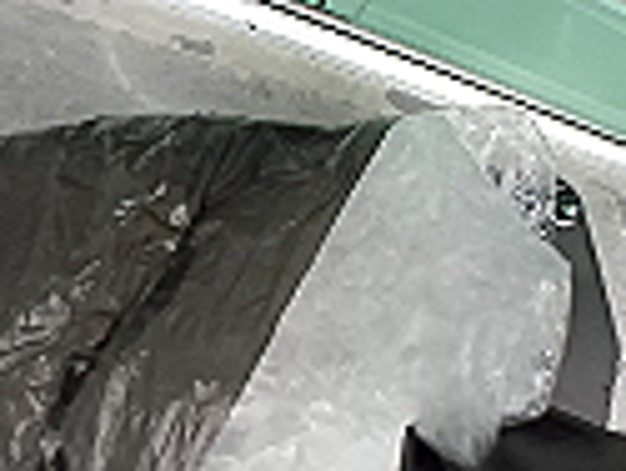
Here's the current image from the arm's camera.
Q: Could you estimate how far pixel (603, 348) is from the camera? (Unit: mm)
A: 565 millimeters.
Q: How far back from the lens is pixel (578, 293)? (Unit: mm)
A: 544 millimeters.
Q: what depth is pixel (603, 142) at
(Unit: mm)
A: 985 millimeters.
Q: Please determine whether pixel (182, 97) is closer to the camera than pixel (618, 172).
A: Yes.
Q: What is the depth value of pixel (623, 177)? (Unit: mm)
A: 990 millimeters.
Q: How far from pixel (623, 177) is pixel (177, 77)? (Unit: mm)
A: 970 millimeters.
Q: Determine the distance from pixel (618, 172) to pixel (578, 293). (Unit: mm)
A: 620 millimeters.
